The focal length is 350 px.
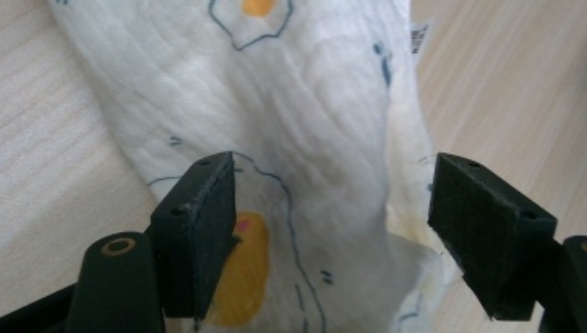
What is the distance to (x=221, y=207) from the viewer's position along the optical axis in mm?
82

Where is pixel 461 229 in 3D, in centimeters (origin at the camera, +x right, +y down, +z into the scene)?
(4.2, 1.6, 8.7)

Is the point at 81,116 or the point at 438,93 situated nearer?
the point at 81,116

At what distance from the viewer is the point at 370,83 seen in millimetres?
88

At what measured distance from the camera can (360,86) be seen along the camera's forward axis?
0.091 metres

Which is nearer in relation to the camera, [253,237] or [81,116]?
[253,237]

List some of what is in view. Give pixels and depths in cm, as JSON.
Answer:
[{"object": "cloth", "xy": [317, 124], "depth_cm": 9.0}]

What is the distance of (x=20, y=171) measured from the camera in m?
0.109

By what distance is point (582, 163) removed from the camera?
8.12 inches

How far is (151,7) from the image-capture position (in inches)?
4.06

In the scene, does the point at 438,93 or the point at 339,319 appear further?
the point at 438,93

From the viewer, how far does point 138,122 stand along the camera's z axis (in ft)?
0.304

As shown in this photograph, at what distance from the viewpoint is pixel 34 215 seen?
10.9 cm

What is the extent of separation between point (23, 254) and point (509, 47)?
0.245 meters

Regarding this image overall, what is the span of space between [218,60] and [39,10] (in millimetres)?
65

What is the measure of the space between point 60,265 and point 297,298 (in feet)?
0.246

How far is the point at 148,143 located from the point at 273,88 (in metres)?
0.036

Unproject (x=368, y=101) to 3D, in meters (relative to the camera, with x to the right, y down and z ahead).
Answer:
(0.020, -0.017, 0.090)
